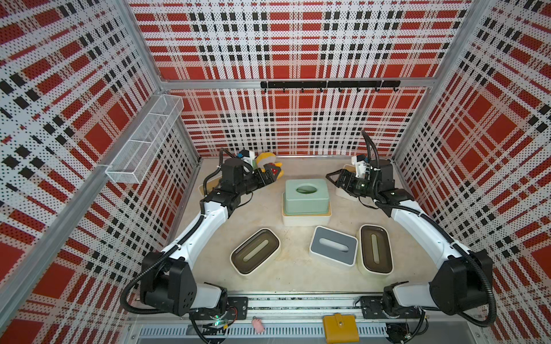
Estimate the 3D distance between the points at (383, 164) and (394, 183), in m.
0.069
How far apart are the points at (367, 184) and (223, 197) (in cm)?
46.1
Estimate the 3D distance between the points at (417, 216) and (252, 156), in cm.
53.0
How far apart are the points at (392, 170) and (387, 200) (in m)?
0.096
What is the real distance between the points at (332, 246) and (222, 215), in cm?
51.1
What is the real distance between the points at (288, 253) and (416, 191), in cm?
74.1
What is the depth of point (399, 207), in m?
0.552
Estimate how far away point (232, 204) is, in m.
0.592
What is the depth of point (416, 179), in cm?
108.9
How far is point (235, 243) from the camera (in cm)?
90.3
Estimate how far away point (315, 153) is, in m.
1.281
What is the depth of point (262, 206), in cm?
102.2
